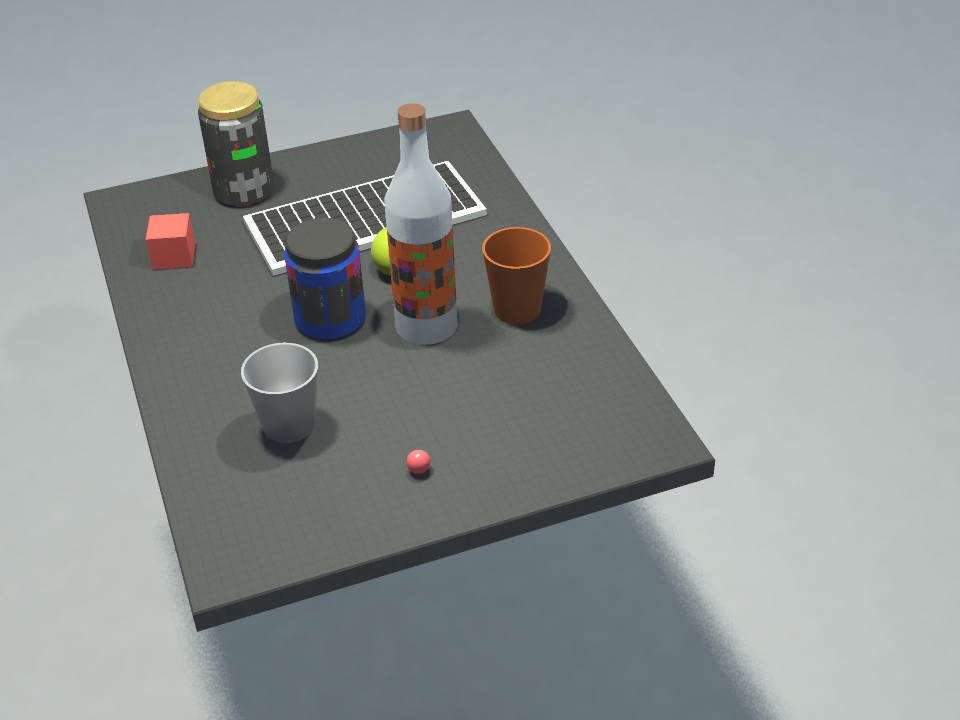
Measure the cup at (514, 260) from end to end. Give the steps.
Real span ≈ 11.5 cm
Edge pixels: (504, 321), (520, 227)
Span in pixels = √((520 − 504)² + (321 − 227)²) = 95 px
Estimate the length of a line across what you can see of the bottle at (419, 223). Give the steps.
Real span ≈ 7.2 cm
Edge pixels: (387, 226), (451, 221)
Span in pixels = √((451 − 387)² + (226 − 221)²) = 64 px
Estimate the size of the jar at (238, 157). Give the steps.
Real span ≈ 16.7 cm
Edge pixels: (224, 82), (248, 205)
Span in pixels = √((248 − 224)² + (205 − 82)²) = 125 px
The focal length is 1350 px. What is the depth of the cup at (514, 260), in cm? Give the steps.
Depth = focal length × real span / span in pixels = 1350 × 11.5 / 95 = 163.4 cm
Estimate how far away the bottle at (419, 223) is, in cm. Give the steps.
Depth = focal length × real span / span in pixels = 1350 × 7.2 / 64 = 151.9 cm
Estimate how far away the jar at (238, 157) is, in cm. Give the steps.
Depth = focal length × real span / span in pixels = 1350 × 16.7 / 125 = 180.4 cm
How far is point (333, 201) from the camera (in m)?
1.831
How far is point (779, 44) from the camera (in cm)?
375.5
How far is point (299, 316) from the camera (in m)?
1.624
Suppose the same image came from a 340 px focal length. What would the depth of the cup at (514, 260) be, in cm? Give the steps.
Depth = focal length × real span / span in pixels = 340 × 11.5 / 95 = 41.2 cm
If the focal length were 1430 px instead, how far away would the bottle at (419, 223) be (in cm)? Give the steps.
Depth = focal length × real span / span in pixels = 1430 × 7.2 / 64 = 160.9 cm
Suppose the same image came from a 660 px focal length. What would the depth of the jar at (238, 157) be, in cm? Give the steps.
Depth = focal length × real span / span in pixels = 660 × 16.7 / 125 = 88.2 cm
